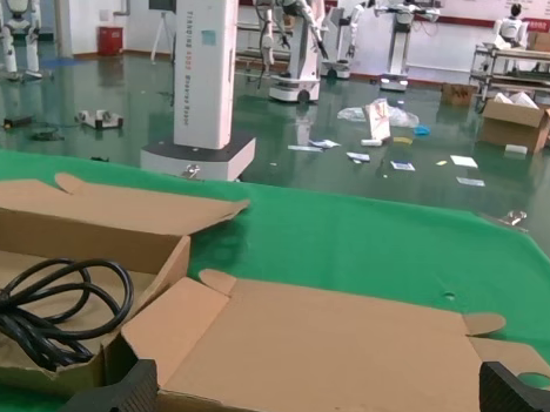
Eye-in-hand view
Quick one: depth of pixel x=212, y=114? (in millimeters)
roughly 2583 mm

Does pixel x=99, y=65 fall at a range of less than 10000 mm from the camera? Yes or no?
yes

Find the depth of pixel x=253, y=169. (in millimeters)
roughly 3266 mm

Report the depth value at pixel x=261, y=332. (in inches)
roughly 15.5 in

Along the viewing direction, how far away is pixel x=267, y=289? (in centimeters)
roughly 48.9 cm

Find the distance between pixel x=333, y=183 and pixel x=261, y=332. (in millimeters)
roughly 2778 mm

